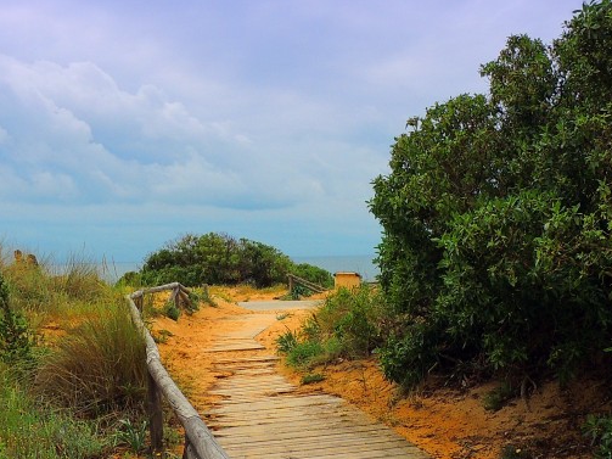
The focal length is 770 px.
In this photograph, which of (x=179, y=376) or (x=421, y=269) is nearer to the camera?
(x=421, y=269)

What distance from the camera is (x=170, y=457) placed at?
6.76 metres

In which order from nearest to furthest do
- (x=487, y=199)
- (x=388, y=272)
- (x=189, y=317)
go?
(x=487, y=199) < (x=388, y=272) < (x=189, y=317)

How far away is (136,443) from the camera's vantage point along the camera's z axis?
23.3 feet

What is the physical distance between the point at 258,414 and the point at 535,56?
4.89m

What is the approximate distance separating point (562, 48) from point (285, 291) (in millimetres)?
21878

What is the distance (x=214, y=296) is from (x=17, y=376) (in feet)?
49.3

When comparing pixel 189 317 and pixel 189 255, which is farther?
pixel 189 255

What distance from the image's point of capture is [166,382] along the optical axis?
604 centimetres

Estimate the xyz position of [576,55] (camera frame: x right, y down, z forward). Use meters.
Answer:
(2.00, -1.29, 5.68)

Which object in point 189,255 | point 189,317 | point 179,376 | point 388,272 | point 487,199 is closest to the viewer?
point 487,199

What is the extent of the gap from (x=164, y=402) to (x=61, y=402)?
104 centimetres

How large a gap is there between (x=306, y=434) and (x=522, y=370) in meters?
2.29

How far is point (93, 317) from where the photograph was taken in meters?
9.82

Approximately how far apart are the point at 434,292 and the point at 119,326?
11.4 feet

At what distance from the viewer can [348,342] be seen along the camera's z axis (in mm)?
11233

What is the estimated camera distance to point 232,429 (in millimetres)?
8087

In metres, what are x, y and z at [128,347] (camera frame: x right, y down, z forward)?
(-1.91, 1.27, 8.29)

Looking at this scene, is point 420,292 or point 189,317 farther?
point 189,317

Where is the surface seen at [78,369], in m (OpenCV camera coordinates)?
(-2.43, 1.50, 8.26)

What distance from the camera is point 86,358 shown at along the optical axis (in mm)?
8295

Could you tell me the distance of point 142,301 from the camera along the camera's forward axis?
14792 mm

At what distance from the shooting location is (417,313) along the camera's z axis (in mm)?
8467
